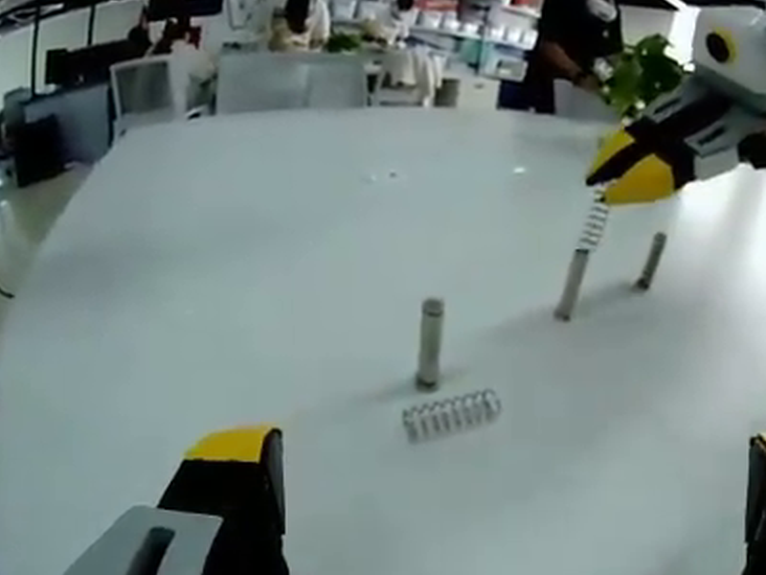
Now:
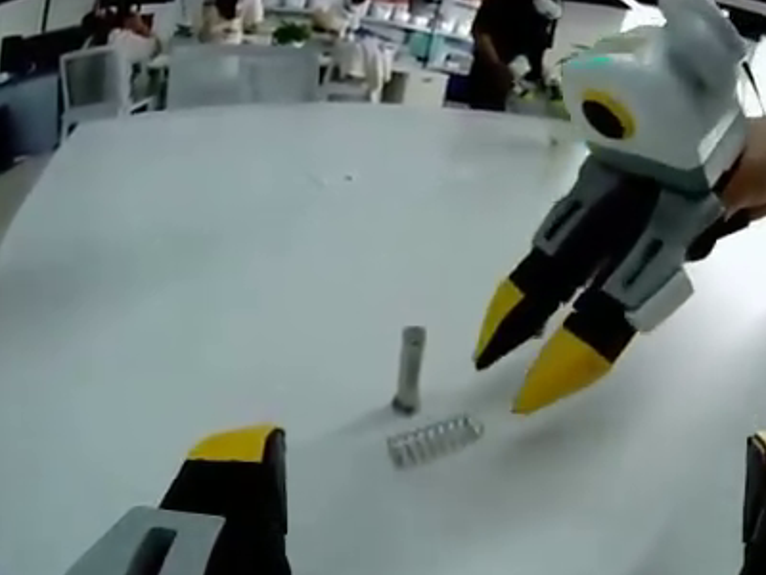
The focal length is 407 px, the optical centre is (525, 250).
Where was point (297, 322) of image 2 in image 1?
[332, 301]
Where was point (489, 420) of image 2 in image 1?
[509, 396]
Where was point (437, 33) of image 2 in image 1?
[487, 40]
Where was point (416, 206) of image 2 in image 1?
[459, 199]
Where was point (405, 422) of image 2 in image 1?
[424, 397]
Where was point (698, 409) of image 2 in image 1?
[732, 397]
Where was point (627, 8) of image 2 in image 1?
[674, 10]
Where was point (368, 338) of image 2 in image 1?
[400, 316]
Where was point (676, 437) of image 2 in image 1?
[707, 424]
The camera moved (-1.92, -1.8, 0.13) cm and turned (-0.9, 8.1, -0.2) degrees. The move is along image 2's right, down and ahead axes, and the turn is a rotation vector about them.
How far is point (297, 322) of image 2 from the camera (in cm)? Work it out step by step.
Match in image 1: (332, 301)
Lens distortion: too large to triangulate
Depth by eye ≈ 25.0 cm
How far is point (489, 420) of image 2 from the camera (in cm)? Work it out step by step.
Match in image 1: (509, 396)
Lens distortion: too large to triangulate
Depth by eye ≈ 22.6 cm
